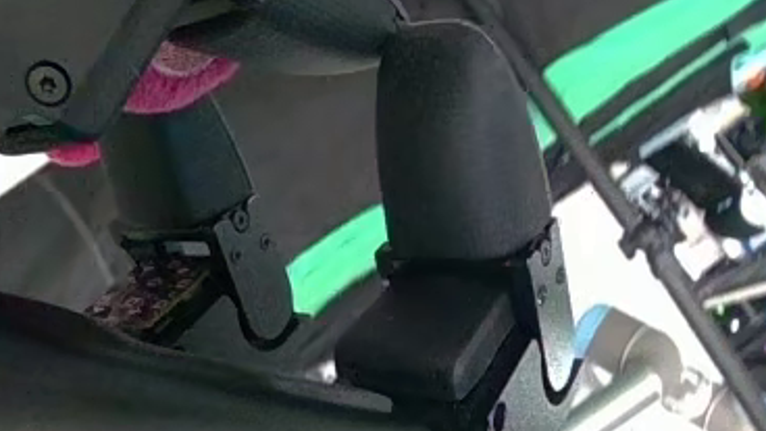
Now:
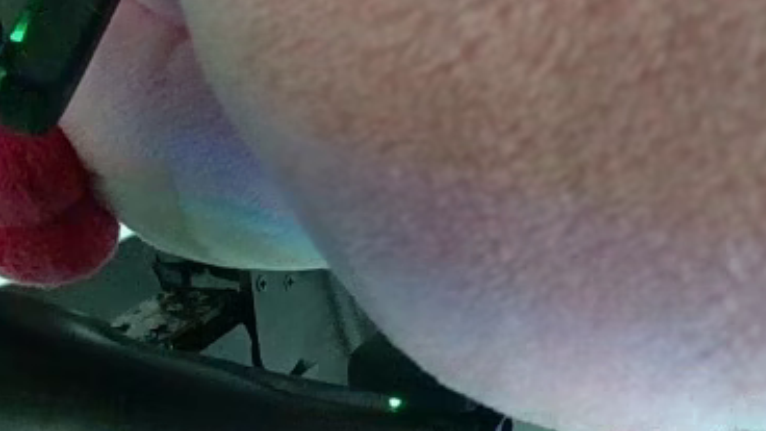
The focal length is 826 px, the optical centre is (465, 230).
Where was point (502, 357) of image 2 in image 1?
out of view
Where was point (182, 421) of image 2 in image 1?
on the gripper
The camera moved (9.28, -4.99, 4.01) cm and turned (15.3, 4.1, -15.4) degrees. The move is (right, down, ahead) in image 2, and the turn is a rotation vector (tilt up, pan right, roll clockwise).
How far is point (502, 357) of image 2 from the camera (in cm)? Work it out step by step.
Same point in image 1: out of view, so can't triangulate
Depth by eye: about 6.8 cm
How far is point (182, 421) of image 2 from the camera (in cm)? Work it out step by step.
Same point in image 1: it moves with the camera, so can't triangulate
Depth by eye: about 6.3 cm
